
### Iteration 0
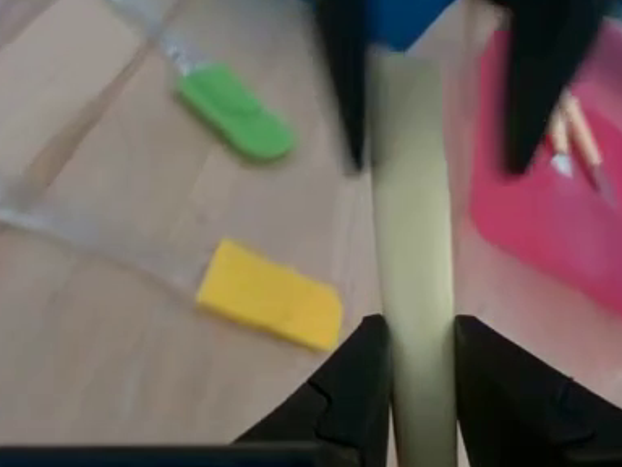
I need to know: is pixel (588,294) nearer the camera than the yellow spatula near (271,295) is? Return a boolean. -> False
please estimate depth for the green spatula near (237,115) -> Roughly 0.266 metres from the viewpoint.
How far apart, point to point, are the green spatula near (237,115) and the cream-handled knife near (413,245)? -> Just about 0.180 metres.
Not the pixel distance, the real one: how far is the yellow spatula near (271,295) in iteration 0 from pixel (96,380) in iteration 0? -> Roughly 0.070 metres in a straight line.
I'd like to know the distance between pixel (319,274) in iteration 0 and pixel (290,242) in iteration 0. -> That's roughly 0.020 metres.

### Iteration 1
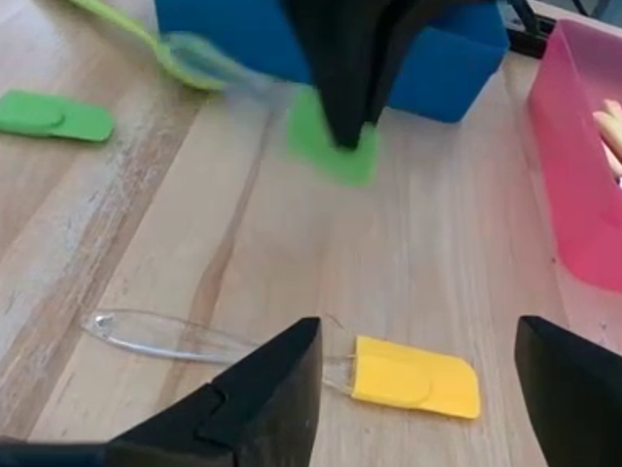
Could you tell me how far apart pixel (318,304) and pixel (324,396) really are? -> Looks like 0.049 metres.
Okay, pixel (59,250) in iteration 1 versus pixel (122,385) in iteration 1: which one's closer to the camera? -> It's pixel (122,385) in iteration 1.
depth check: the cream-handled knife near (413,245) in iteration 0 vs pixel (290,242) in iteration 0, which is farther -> Pixel (290,242) in iteration 0 is more distant.
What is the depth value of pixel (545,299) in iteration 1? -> About 0.288 metres.
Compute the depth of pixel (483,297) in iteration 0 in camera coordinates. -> It's roughly 0.273 metres from the lens.
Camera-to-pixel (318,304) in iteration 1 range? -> Roughly 0.257 metres.
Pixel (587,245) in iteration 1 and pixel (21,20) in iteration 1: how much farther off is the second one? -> About 0.087 metres.
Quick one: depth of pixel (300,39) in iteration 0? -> I'd say 0.334 metres.
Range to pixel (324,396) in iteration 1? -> 0.223 metres, roughly.
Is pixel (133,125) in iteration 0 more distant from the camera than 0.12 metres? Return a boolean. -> True
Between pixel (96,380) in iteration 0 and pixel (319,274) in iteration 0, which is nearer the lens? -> Pixel (96,380) in iteration 0 is closer.
